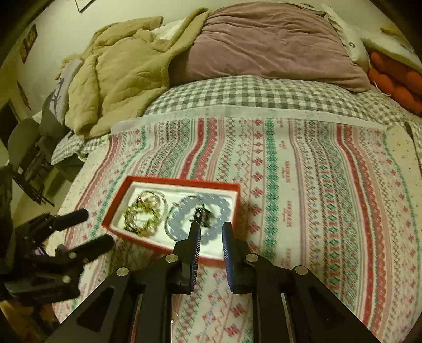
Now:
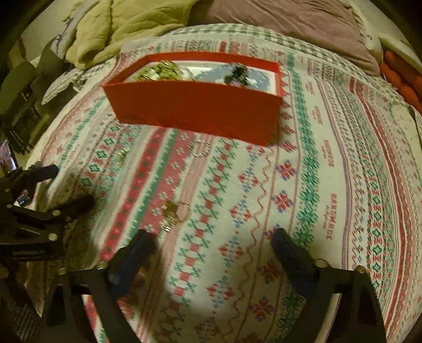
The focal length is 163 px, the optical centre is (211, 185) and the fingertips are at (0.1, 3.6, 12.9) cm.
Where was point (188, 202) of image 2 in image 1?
[176, 314]
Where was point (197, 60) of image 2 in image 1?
[170, 184]
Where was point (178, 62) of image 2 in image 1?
[155, 187]
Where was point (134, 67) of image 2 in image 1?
[120, 194]
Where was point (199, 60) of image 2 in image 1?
[172, 184]
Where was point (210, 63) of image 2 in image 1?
[181, 189]
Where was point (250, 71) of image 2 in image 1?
[214, 199]
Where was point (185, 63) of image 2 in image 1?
[161, 188]
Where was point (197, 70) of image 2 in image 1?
[171, 199]
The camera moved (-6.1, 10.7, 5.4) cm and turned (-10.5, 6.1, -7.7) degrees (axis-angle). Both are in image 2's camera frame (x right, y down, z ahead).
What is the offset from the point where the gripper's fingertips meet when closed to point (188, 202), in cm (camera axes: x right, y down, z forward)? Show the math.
Same point in image 1: (176, 314)
Lens distortion: too large to triangulate
Depth by eye ≈ 12.4 cm
Right of the camera = (x − centre x) × depth ÷ focal length = (188 − 211) × 12.4 ÷ 163 = -1.7 cm
Down from the camera = (y − centre y) × depth ÷ focal length = (202 − 185) × 12.4 ÷ 163 = 1.3 cm
Offset = (right, down, depth) − fingertips = (-1.7, 1.3, 12.4) − (0.1, 3.6, 12.9) = (-1.8, -2.3, -0.5) cm
If I closed now, would that point be between the fingertips? no
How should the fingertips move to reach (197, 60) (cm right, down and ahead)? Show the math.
Same point in image 1: (170, 184)
Lens distortion: too large to triangulate
Depth by eye ≈ 16.0 cm
Right of the camera ≈ -1.8 cm
Down from the camera ≈ -15.9 cm
Offset = (right, down, depth) − fingertips = (-1.8, -15.9, 16.0) − (0.1, 3.6, 12.9) = (-1.9, -19.5, 3.1) cm
If I closed now, would that point be between the fingertips? no
